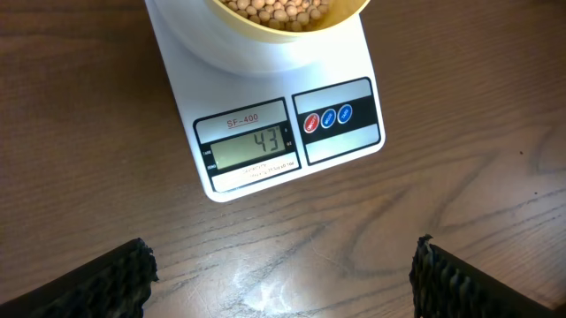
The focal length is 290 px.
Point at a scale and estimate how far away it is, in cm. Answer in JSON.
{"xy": [278, 101], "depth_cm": 20.9}
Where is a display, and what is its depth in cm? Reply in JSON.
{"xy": [260, 144], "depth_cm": 21.0}
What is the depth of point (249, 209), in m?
0.227
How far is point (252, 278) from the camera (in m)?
0.228
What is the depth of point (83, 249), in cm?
19.7
